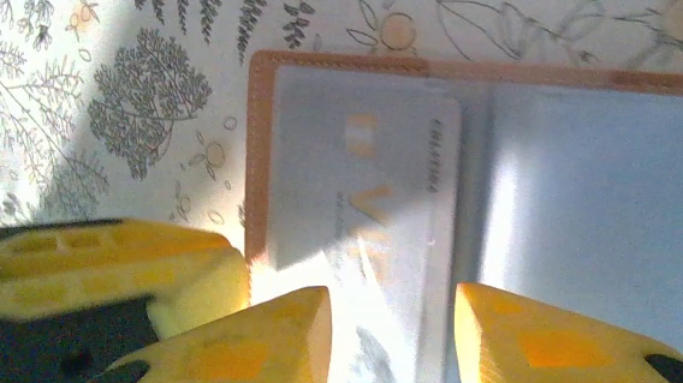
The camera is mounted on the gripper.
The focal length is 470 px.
Q1. Which direction, right or left, would a robot push the card holder @ [583, 215] to get it to the white credit card?
A. left
B. right
A1. A. left

Q2. In which vertical direction within the image would the gripper move away from the white credit card?
A. up
B. down
A2. B. down

Q3. In image coordinates, must the white credit card move up or down to reach the card holder @ [583, 215]?
A. up
B. down
A3. B. down

Q4. moving the gripper 0.02m forward: do the fingertips end up short of the white credit card?
A. No
B. Yes
A4. B. Yes

